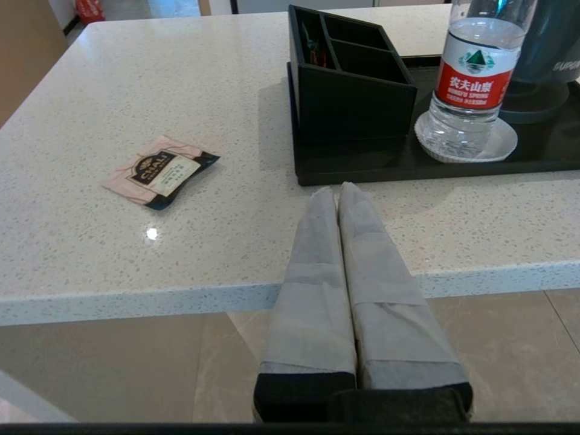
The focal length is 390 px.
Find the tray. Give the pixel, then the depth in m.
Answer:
[456, 171], 0.378 m

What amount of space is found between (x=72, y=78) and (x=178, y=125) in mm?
233

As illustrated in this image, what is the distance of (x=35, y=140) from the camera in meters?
0.467

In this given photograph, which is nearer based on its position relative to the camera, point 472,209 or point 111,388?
point 472,209

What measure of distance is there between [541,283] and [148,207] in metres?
0.350

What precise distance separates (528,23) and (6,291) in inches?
18.58

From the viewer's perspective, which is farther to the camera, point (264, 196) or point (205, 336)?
point (205, 336)

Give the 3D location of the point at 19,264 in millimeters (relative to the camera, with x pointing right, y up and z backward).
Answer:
(-227, -40, -336)

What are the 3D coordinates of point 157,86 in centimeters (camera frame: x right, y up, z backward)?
(-18.2, 18.2, -55.5)

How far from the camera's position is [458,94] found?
13.92 inches

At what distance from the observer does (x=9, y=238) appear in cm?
35.8

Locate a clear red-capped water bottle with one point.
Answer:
(475, 78)

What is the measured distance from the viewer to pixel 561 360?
3.612ft

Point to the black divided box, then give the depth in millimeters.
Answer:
[354,103], 394 millimeters

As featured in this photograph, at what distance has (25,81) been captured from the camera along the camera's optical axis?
95.27 inches

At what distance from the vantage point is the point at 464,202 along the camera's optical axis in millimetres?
361

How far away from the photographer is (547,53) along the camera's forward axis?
393 millimetres

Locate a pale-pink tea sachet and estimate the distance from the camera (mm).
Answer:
(160,178), 393 mm

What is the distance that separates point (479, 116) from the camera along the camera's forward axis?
1.176ft

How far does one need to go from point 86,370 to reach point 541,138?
25.51 inches

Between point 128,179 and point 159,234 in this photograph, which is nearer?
point 159,234
